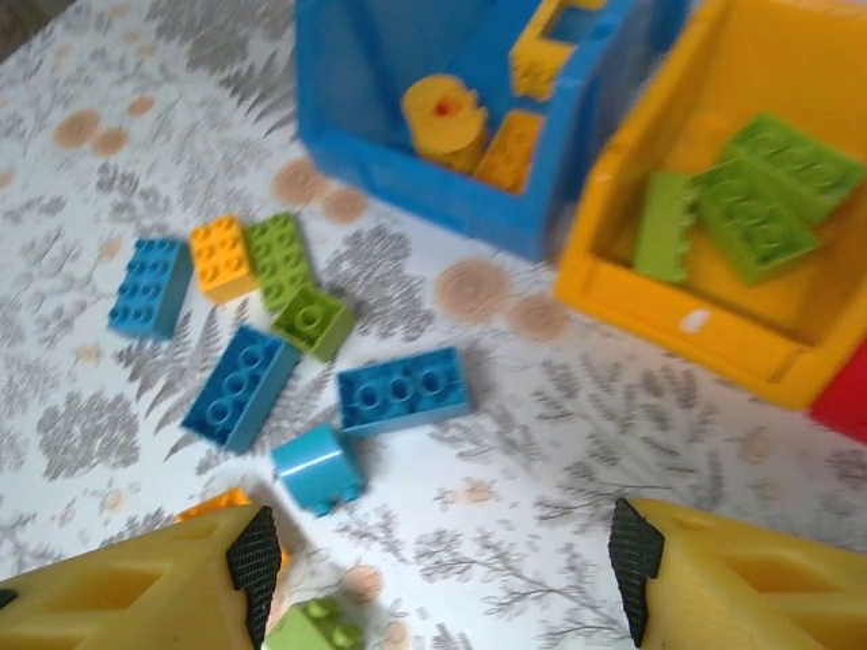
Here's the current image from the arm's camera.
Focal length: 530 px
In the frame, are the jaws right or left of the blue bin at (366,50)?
right
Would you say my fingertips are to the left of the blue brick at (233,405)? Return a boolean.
false
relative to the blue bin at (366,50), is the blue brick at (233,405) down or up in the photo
down
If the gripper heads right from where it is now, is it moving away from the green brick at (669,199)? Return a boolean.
false
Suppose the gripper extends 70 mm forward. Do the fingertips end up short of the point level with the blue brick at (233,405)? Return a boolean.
true
